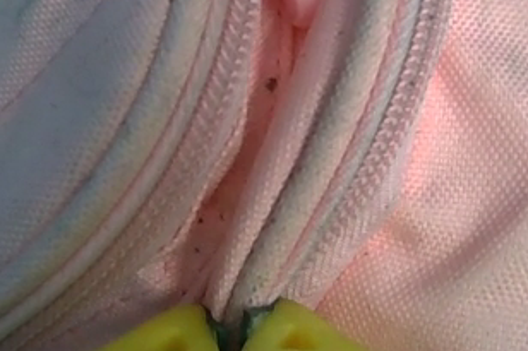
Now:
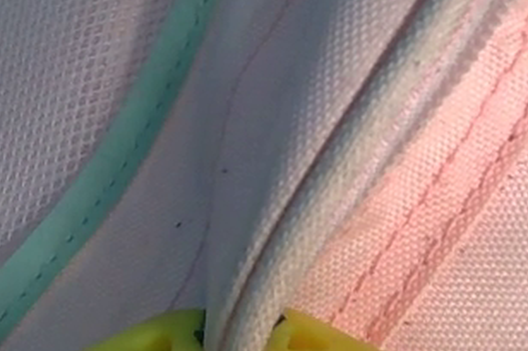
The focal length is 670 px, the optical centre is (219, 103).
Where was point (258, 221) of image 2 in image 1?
moved
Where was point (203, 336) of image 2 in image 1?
on the gripper
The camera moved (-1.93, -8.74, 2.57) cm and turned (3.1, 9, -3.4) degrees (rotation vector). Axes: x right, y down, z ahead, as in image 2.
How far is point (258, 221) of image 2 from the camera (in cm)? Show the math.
Match in image 1: it moved, so can't triangulate
Estimated depth ≈ 7.9 cm
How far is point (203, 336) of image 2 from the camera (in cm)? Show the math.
Match in image 1: it moves with the camera, so can't triangulate
Estimated depth ≈ 8.1 cm
